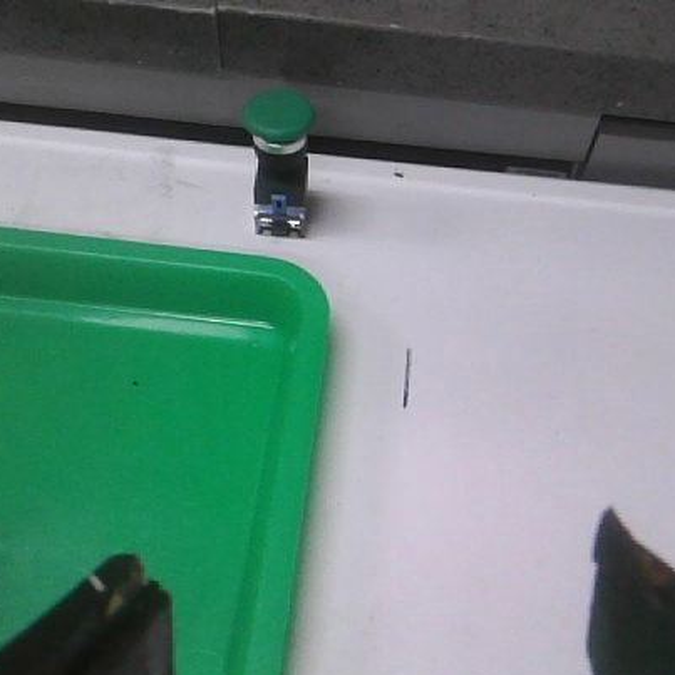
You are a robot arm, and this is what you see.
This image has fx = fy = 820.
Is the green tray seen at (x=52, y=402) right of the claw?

No.

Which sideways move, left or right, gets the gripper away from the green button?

Right.

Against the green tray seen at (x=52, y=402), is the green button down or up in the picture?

Up.

